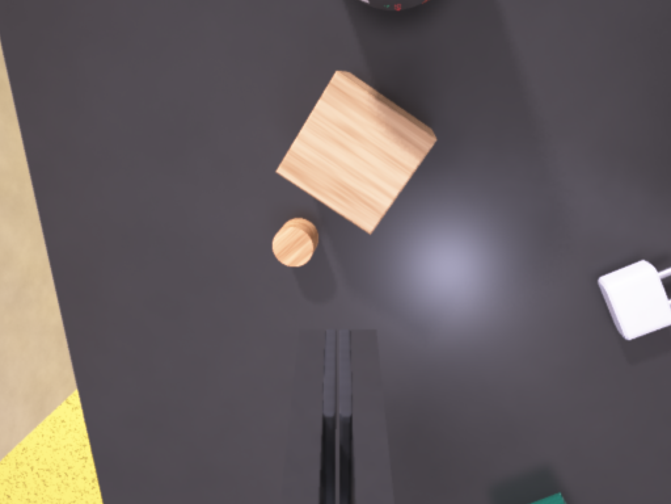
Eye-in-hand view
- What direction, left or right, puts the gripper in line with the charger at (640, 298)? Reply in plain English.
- From what I can see, right.
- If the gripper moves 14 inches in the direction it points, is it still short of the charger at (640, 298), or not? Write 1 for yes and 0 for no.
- 0
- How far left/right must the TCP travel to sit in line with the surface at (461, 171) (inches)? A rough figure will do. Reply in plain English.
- Maybe 3 inches right.
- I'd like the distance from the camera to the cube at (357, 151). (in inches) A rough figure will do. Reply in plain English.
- It's 10 inches away.
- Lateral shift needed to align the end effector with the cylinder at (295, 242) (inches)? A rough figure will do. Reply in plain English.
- Approximately 1 inch left.
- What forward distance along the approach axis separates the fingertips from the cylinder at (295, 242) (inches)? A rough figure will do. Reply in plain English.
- It's 8 inches.
